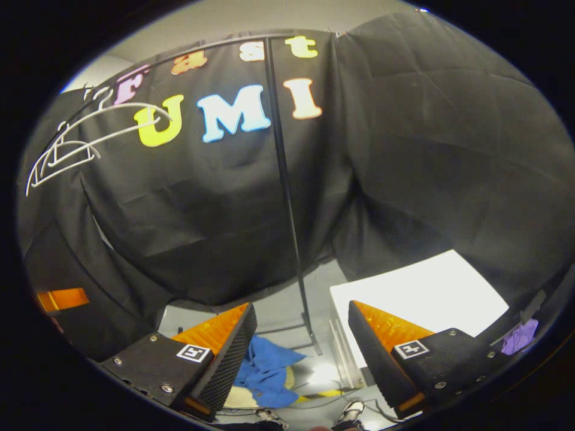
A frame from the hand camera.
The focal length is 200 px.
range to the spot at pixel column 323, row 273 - 132.5 cm.
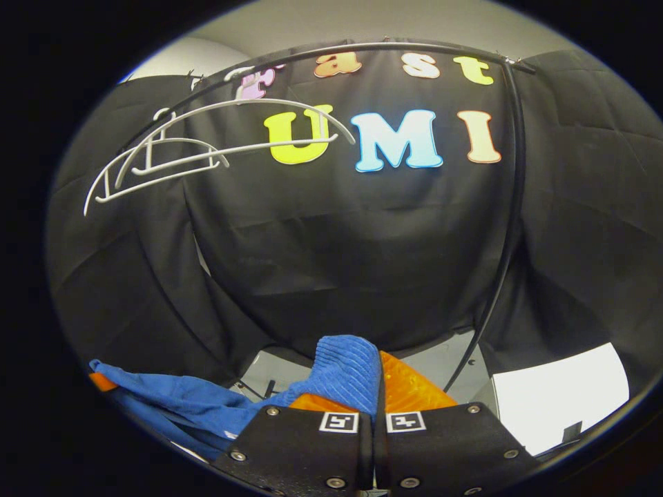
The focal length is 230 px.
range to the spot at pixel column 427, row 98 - 68.8 cm.
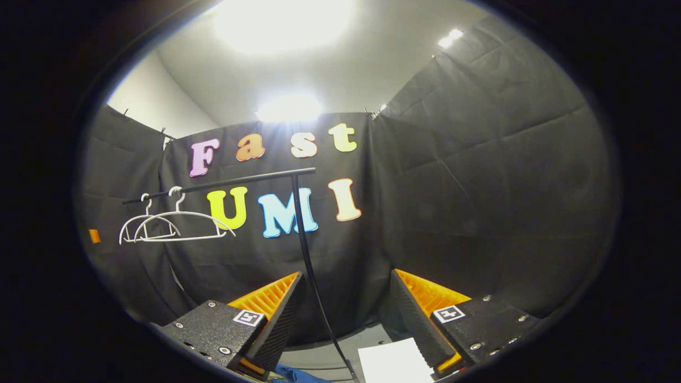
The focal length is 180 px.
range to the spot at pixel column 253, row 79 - 195.7 cm.
